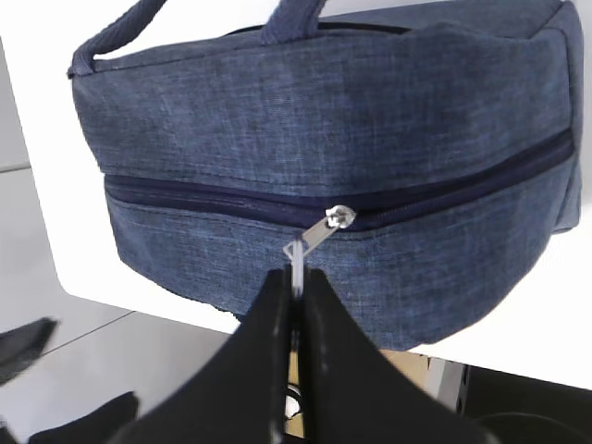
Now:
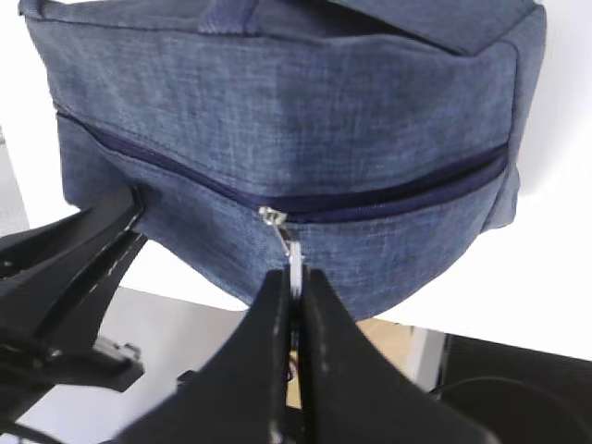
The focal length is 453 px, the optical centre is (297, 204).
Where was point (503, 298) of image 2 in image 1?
[536, 319]
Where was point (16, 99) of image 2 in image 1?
[40, 114]
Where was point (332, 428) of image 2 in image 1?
on the gripper
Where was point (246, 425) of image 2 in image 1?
on the gripper
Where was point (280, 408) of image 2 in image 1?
on the gripper
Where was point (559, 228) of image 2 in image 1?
out of view
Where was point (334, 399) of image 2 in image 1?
on the gripper
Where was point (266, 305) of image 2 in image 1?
on the gripper
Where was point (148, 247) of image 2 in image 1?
hidden
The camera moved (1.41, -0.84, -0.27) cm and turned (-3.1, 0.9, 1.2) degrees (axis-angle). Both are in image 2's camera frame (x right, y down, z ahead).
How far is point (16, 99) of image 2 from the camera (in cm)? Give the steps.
In image 1: (40, 114)
Lens distortion: small
With the camera's turn undone = (40, 114) rotated by (3.1, -0.9, -1.2) degrees = (25, 93)
Parallax in x = 25 − 16 = 9 px, too small to triangulate
Depth ≈ 61.8 cm
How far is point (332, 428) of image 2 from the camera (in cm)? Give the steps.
In image 1: it moves with the camera, so can't triangulate
Depth ≈ 5.8 cm
